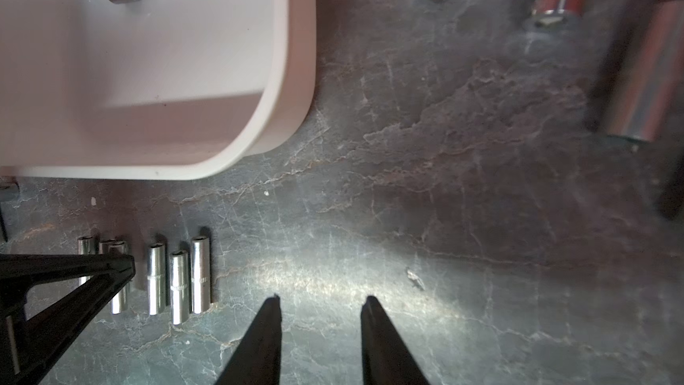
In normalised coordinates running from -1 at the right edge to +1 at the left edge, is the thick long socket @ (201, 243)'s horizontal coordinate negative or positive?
positive

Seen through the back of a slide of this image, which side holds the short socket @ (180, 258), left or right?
right

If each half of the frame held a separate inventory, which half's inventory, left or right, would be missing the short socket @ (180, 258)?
right

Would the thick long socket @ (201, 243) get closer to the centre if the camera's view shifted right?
no

